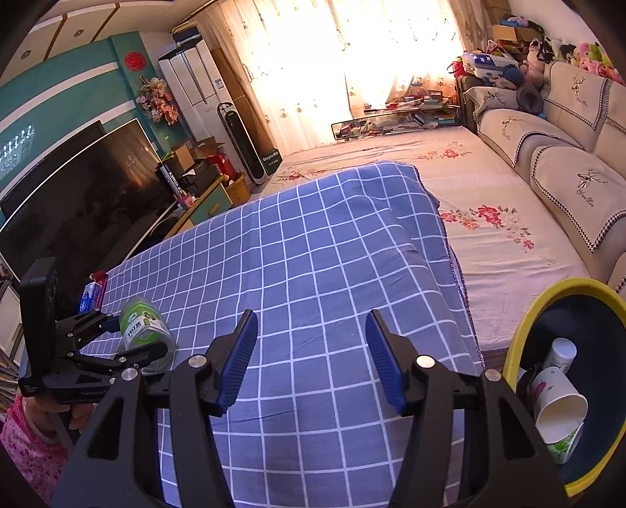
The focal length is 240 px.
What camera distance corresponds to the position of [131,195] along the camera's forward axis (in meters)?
1.409

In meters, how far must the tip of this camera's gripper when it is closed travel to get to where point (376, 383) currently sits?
0.060

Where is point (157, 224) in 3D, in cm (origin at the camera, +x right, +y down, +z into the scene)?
(-119.4, -24.2, 158.4)

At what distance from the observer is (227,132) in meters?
2.018

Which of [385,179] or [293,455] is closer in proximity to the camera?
[293,455]

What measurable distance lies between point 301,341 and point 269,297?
0.199 feet

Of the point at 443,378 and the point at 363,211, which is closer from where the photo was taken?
the point at 443,378

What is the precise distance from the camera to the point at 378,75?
6.097ft

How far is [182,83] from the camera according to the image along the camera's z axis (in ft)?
5.416

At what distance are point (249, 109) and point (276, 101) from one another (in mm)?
316

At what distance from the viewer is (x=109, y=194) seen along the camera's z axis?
122.4 cm

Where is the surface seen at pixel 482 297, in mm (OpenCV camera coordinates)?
(562, 136, 635)

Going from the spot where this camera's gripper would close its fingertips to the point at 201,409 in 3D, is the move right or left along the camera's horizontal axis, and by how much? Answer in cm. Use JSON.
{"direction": "left", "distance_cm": 3.3}

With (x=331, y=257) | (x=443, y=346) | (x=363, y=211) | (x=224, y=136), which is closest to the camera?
(x=443, y=346)

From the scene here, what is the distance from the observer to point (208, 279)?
26.8 cm

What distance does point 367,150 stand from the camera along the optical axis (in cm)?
178.0

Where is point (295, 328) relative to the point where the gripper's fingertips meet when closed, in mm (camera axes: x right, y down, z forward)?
(-14, 22, 56)

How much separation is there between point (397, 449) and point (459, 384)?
0.073 meters

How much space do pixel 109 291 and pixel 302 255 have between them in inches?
15.82

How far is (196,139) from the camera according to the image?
2031 mm

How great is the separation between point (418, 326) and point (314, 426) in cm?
9.7

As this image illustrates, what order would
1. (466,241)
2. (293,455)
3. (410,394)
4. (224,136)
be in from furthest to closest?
(224,136), (466,241), (293,455), (410,394)

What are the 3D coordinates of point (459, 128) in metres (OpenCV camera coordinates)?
(1.320, -1.135, 1.632)

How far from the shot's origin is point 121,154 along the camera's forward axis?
50.05 inches

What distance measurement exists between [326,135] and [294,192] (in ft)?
8.116

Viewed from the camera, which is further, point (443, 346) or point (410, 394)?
point (443, 346)

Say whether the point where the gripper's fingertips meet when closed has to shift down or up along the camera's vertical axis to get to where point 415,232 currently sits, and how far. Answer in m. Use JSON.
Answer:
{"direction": "up", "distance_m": 0.061}
